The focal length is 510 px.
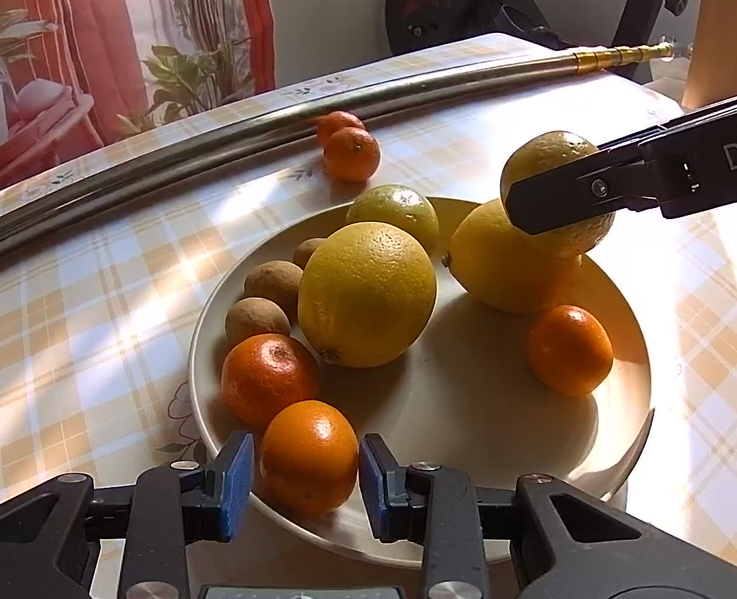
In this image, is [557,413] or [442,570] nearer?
[442,570]

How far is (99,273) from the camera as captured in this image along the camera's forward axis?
285 mm

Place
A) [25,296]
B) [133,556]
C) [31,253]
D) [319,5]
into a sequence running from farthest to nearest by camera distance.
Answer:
[319,5] → [31,253] → [25,296] → [133,556]

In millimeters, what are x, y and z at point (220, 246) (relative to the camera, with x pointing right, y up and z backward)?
(-88, 32, -299)

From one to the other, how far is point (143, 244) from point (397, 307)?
0.633 feet

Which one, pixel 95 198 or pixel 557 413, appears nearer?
pixel 557 413

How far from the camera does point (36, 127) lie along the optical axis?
0.57 meters

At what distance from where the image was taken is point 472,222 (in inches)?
9.08

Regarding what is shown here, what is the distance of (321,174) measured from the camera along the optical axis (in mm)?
356

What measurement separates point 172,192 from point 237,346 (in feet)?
0.67

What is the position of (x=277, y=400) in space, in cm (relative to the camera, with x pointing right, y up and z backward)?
(-3.3, -3.7, -18.4)

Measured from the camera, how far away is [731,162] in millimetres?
92

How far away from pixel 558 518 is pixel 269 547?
123 millimetres

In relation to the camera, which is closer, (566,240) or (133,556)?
(133,556)

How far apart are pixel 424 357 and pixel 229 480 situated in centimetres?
13.5

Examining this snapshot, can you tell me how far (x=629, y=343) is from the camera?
8.18 inches

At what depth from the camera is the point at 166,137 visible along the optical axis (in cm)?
42.6

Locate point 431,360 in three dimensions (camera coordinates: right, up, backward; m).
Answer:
(0.028, -0.027, -0.226)

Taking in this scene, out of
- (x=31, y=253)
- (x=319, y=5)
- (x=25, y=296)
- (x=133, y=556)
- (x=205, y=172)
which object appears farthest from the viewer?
(x=319, y=5)

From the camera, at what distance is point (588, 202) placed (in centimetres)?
14.5

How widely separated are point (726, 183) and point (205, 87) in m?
0.95

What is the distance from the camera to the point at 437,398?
21.2 centimetres

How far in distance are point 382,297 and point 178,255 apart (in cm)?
15.9
